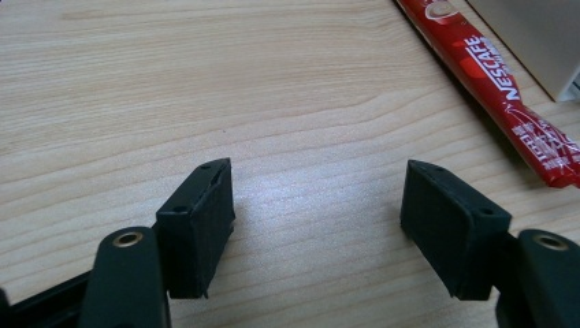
Distance of the red Nescafe stick near column 504, row 89 from the lens? Round it. Don't use digits.
twelve centimetres
Distance of point column 209, row 249 from the lens? Round it. Don't use digits.
eight centimetres
Distance of point column 52, row 23 from the lens? Round it. Don't use digits.
sixteen centimetres
